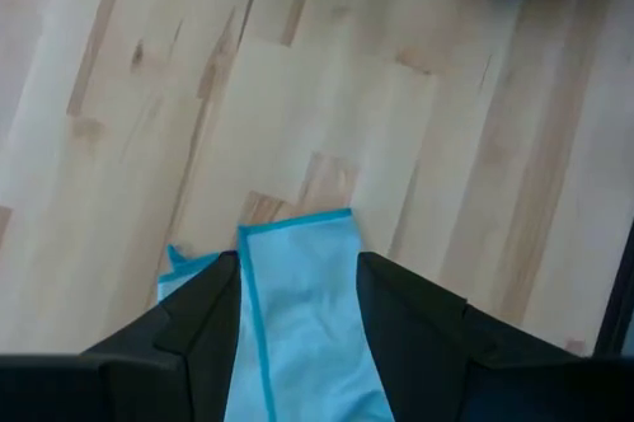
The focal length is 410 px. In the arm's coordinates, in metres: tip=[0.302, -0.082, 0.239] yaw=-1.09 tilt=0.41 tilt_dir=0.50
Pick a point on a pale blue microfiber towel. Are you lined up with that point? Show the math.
Pale blue microfiber towel: pixel (305, 378)
Going straight down, the gripper lands at: (279, 236)
Gap right in the image ≈ 0.020 m
Gap up in the image ≈ -0.114 m
Image right, in the arm's axes = (cos(yaw), sin(yaw)) = (cos(-1.09), sin(-1.09)) = (0.462, -0.887)
Image up, in the arm's axes = (-sin(yaw), cos(yaw)) = (0.887, 0.462)
Move = gap right · image right + gap up · image up = 0.020 · (0.462, -0.887) + (-0.114) · (0.887, 0.462) = (-0.092, -0.070) m
Goal = tip + move = (0.302, -0.082) + (-0.092, -0.070) = (0.210, -0.152) m
Length of the move = √((-0.092)² + (-0.070)²) = 0.116 m
Lined up (within 0.02 m)? 0.116 ≥ 0.02, so no
